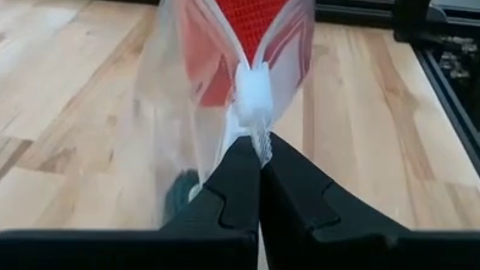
1. For the fingers to point straight at the red roll at pixel 243,10, how much horizontal and vertical travel is needed?
(1) left by 0 cm, then down by 4 cm (2) left by 0 cm, then up by 4 cm
2
2. Would a 1.5 cm advance of the TCP along its approach vector fall short of the red roll at pixel 243,10?
(1) Yes (2) No
1
